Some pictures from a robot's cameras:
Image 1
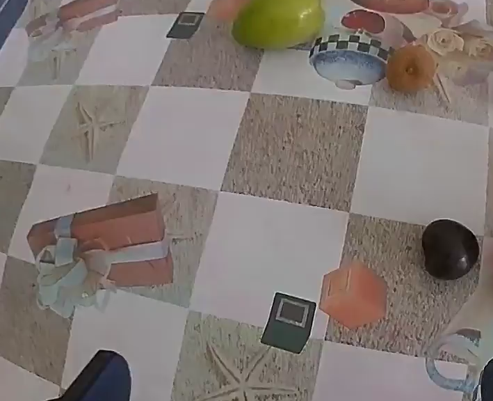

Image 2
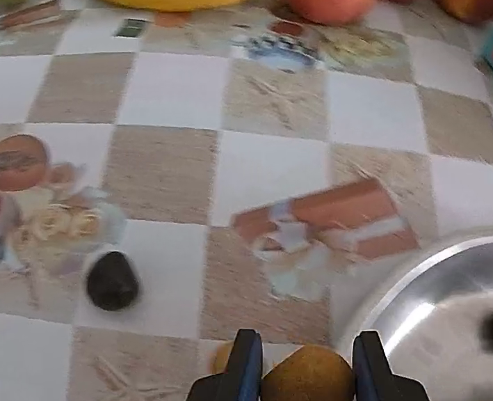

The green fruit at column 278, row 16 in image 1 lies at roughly 219 millimeters from the camera.
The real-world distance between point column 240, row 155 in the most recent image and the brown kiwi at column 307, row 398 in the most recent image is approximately 171 millimeters.
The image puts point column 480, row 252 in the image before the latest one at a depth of 179 millimeters.
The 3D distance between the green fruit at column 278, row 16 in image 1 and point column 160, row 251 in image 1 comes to 140 millimeters.
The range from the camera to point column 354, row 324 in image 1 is 181 millimeters.
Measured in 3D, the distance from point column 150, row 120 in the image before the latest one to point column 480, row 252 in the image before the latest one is 197 millimeters.
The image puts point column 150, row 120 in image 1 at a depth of 251 millimeters.
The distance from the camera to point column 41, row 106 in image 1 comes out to 282 millimeters.
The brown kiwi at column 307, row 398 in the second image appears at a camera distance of 103 millimeters.
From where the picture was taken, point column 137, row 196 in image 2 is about 239 millimeters away.
